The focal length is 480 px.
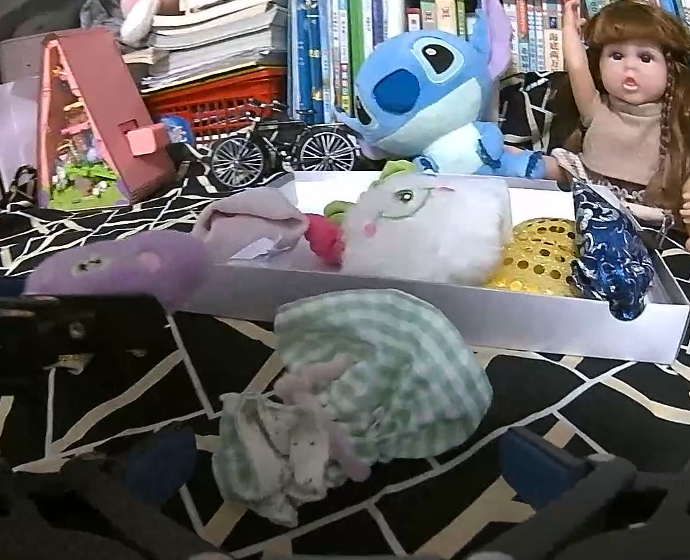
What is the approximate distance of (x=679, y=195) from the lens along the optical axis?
0.356 metres

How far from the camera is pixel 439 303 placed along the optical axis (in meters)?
0.233

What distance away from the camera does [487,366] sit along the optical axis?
0.219m

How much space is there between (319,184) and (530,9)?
33.3cm

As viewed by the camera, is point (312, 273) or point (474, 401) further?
point (312, 273)

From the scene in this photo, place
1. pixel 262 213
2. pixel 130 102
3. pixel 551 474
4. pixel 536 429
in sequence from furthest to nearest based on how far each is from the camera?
pixel 130 102, pixel 262 213, pixel 536 429, pixel 551 474

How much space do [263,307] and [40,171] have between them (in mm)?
519

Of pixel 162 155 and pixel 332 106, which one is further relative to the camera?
pixel 162 155

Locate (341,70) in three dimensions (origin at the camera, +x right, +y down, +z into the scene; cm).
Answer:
(-0.6, -26.4, 56.4)

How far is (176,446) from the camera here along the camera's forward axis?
0.374ft

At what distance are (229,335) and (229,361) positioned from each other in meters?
0.025

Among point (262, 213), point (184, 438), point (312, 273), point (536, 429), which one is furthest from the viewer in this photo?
point (262, 213)

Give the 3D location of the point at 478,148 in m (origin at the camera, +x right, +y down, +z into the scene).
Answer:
(0.126, -0.126, 0.435)

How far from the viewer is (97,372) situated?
0.240 meters

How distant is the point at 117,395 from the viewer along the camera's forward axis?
221mm

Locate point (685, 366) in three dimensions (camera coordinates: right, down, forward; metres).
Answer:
(0.179, 0.042, 0.204)

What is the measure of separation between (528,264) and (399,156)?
0.942 ft

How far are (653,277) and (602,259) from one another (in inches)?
2.81

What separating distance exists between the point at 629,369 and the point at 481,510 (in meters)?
0.119

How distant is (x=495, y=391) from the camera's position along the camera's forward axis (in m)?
0.205

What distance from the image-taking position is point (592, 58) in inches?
15.08

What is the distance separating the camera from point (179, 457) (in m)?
0.114
